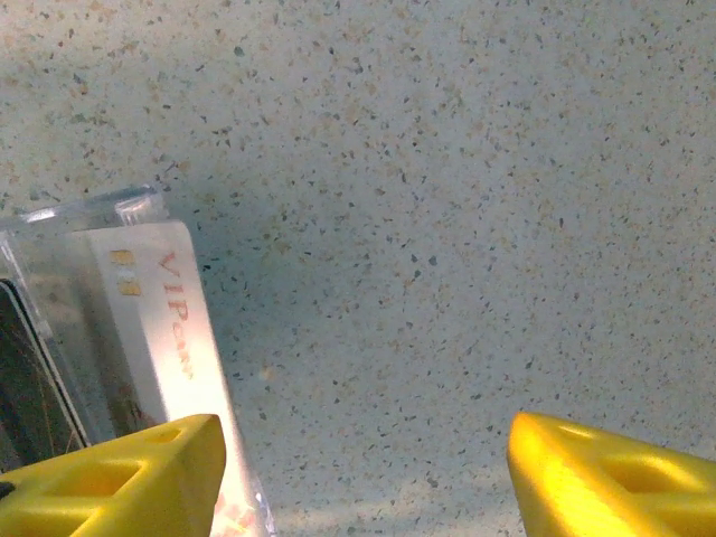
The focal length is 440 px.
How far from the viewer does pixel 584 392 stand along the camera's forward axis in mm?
232

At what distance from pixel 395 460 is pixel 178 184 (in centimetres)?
15.0

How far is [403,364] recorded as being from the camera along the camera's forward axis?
194mm

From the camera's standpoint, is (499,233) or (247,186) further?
(499,233)

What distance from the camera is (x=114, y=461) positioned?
70mm

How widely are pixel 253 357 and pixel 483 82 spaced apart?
147mm

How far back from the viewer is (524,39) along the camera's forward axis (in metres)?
0.185

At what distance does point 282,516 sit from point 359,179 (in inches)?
5.79

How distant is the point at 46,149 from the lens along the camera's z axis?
0.139 meters

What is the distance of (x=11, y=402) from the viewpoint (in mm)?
111

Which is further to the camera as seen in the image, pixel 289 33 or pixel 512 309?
pixel 512 309

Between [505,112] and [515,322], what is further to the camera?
[515,322]

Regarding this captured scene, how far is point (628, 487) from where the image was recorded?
71mm

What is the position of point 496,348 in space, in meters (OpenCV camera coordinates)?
(0.065, 0.036, 0.209)

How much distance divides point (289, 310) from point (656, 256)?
0.196 meters

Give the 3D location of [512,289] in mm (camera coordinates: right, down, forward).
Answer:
(72, 8, 206)

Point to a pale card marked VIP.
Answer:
[168, 324]

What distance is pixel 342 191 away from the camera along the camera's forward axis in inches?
6.77
